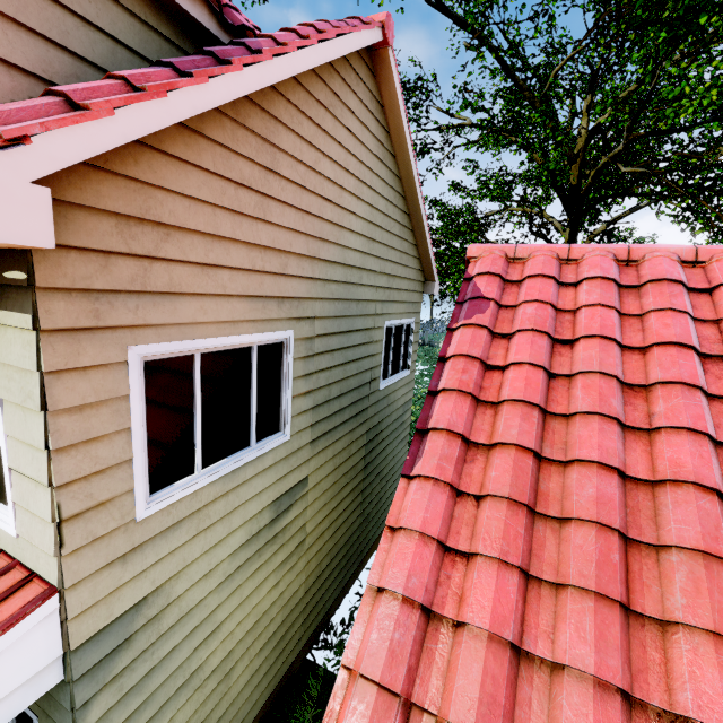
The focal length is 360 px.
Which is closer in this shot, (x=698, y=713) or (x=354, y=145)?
(x=698, y=713)

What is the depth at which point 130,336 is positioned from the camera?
8.55ft

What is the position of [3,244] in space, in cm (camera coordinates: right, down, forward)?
(-180, -59, 182)

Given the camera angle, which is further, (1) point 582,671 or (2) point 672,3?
(2) point 672,3

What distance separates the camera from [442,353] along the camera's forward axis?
3719 mm

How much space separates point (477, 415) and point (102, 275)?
3037mm

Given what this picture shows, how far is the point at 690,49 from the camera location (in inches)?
329

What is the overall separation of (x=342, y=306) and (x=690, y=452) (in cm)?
415

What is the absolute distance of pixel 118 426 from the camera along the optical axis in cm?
260

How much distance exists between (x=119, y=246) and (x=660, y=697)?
4151mm

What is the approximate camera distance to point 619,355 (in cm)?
320

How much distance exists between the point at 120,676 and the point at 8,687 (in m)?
0.88

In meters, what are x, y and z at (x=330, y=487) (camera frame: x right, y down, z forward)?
(-0.51, 2.06, 5.91)

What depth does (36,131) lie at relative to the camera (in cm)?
176

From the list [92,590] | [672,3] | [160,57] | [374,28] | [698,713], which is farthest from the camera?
[672,3]

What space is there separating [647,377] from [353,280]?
3.87 metres

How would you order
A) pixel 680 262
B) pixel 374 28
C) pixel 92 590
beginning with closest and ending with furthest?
pixel 92 590 < pixel 680 262 < pixel 374 28

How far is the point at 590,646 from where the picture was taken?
204 centimetres

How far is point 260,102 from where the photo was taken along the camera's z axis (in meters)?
3.38

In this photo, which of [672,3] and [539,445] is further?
[672,3]

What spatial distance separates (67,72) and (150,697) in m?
4.99

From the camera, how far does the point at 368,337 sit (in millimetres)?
6465

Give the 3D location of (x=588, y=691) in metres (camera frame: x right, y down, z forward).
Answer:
(1.22, 1.79, 1.95)
